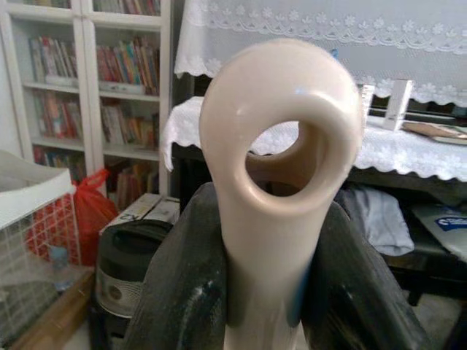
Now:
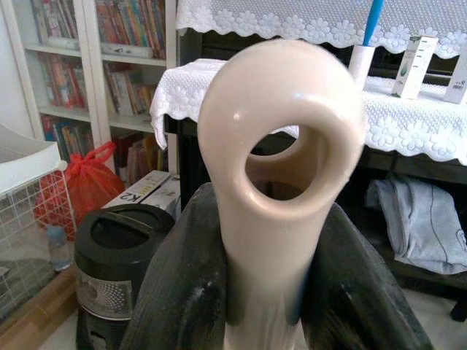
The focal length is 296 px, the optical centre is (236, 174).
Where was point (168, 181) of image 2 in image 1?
[160, 202]
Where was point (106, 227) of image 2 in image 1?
[124, 239]
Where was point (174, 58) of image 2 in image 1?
[168, 95]
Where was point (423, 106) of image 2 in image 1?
[370, 132]
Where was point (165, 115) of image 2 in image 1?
[173, 143]
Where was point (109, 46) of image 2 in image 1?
[105, 83]
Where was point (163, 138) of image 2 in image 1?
[170, 162]
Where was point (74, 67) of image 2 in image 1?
[68, 102]
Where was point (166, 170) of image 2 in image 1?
[157, 193]
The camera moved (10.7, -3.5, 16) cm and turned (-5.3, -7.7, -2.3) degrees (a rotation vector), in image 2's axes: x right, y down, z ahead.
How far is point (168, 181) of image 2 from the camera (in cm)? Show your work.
In image 1: (160, 202)
Lens distortion: small
With the camera's turn undone = (160, 202) rotated by (5.3, 7.7, 2.3) degrees = (201, 172)
Parallax in x = 201 - 168 = 33 px
Pixels from centre = 201 - 236 = -35 px
Depth = (focal length * move right - pixels from centre * move ahead) / parallax = (296 * 10.7 - (-35) * 16) / 33 = (3167.2 - (-560)) / 33 = 3727.2 / 33 = 112.9 cm
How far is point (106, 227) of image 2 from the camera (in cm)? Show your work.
In image 1: (124, 239)
Lens distortion: small
With the camera's turn undone = (124, 239) rotated by (5.3, 7.7, 2.3) degrees = (167, 205)
Parallax in x = 167 - 106 = 61 px
Pixels from centre = 167 - 236 = -69 px
Depth = (focal length * move right - pixels from centre * move ahead) / parallax = (296 * 10.7 - (-69) * 16) / 61 = (3167.2 - (-1104)) / 61 = 4271.2 / 61 = 70.0 cm
